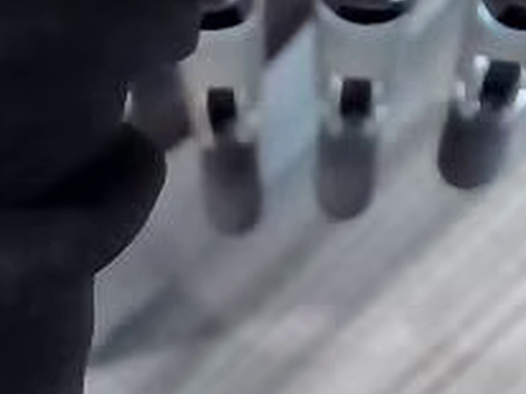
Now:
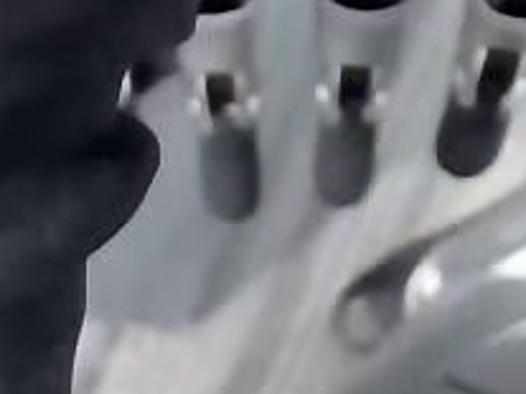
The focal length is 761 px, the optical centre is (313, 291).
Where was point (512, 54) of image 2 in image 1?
on the gripper
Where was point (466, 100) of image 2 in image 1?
on the gripper
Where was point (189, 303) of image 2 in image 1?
hidden
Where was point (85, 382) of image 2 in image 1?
out of view
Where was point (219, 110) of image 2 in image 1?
on the gripper
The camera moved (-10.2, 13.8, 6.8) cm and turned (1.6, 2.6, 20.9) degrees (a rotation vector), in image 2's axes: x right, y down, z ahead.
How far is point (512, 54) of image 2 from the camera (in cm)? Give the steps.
Same point in image 1: it moves with the camera, so can't triangulate
Depth by eye ≈ 14.5 cm
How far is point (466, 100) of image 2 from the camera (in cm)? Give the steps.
Same point in image 1: it moves with the camera, so can't triangulate
Depth by eye ≈ 16.0 cm
